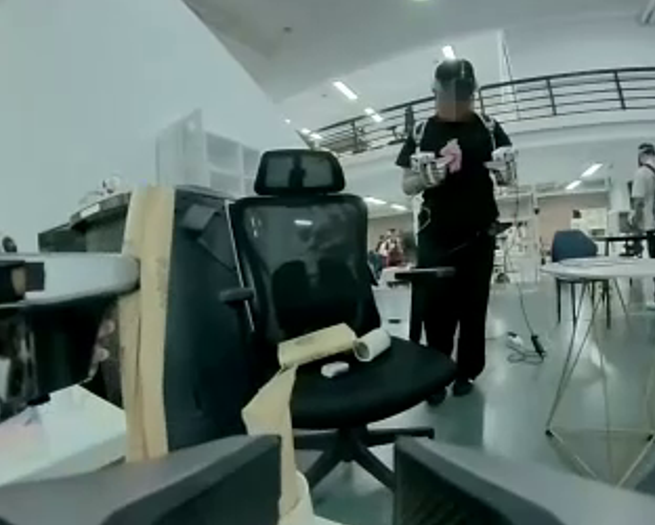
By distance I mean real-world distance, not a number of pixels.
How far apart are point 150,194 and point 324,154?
1087mm

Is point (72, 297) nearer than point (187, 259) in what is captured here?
Yes

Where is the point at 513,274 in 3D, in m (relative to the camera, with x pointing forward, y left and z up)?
(4.887, -3.156, -0.154)

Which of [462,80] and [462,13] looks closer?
[462,80]

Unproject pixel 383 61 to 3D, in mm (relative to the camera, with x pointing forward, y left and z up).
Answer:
(5990, -1111, 4174)

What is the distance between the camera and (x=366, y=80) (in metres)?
6.38

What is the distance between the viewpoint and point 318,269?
1.15 meters

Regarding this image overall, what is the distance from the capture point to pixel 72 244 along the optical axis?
48.74 inches

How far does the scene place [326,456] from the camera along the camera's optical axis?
869mm

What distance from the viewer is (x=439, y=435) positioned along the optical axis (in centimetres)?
111.2

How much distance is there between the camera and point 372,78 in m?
6.30

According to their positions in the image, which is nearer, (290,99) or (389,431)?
(389,431)

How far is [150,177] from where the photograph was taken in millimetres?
2238

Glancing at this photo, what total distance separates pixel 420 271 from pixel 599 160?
18.881ft

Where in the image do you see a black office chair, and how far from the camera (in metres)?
[324,305], 1.127 metres

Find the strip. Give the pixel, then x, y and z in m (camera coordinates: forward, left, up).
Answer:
(152,313), at (0.204, 0.123, -0.034)

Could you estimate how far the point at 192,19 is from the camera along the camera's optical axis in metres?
2.62

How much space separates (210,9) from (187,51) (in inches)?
135.67

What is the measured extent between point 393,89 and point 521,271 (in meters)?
4.51
